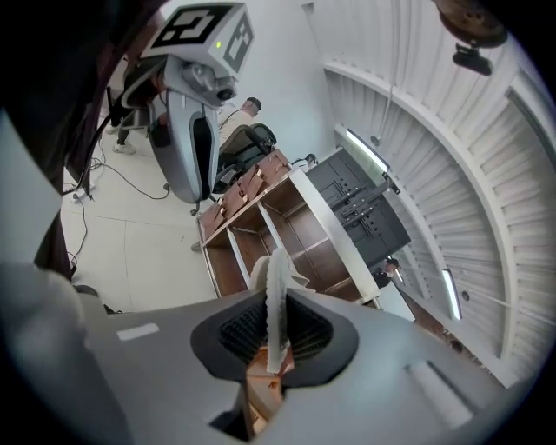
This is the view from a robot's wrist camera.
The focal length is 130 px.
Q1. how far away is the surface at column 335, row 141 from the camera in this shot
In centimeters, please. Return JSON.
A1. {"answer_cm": 353}

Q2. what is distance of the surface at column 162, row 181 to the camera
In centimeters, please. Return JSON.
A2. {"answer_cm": 106}

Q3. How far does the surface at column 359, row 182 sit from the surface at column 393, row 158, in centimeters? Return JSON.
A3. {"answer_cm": 192}

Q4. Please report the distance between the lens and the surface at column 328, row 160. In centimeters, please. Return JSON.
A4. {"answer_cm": 132}

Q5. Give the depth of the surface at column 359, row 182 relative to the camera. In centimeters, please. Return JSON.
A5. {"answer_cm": 115}

